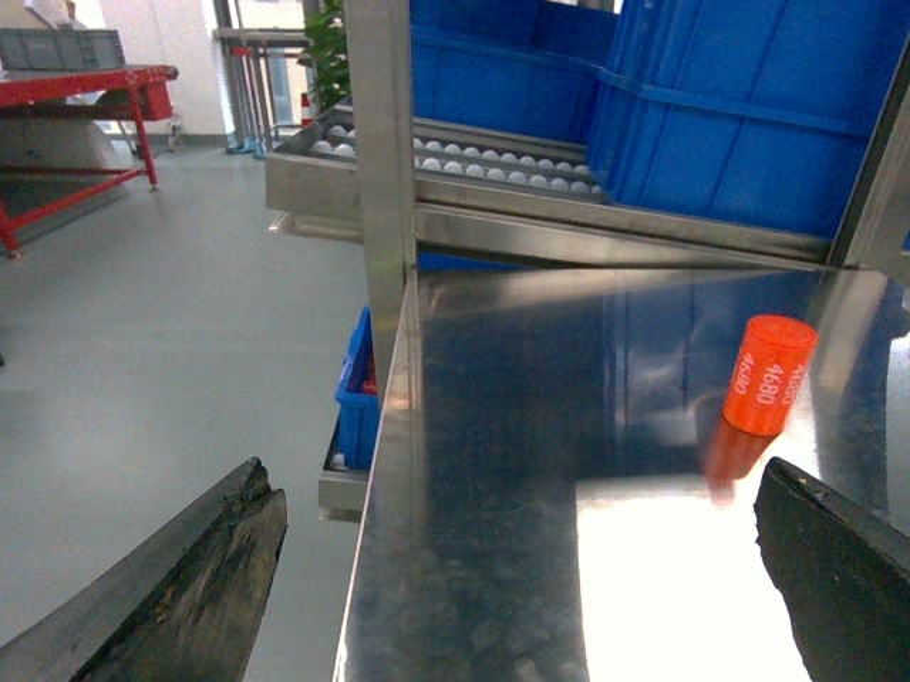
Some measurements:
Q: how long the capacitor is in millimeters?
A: 95
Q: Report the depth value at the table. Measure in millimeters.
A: 474
